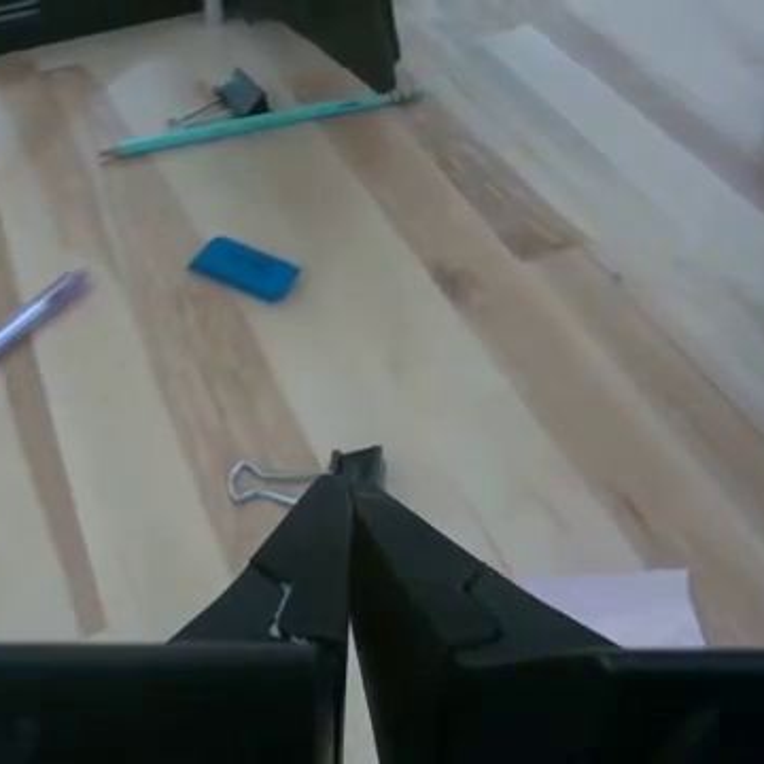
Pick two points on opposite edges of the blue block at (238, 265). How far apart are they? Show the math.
Real span ≈ 4.7 cm
Opposite edges: (201, 251), (292, 287)
Span in the image = √((292 - 201)² + (287 - 251)²) = 98 px
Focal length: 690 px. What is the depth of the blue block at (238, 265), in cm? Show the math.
Depth = focal length · real span / span in the image = 690 · 4.7 / 98 = 33.1 cm
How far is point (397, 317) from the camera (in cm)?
30.3
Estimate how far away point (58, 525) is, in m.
0.25
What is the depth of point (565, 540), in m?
0.24
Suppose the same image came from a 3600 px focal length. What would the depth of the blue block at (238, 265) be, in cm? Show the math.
Depth = focal length · real span / span in the image = 3600 · 4.7 / 98 = 172.7 cm
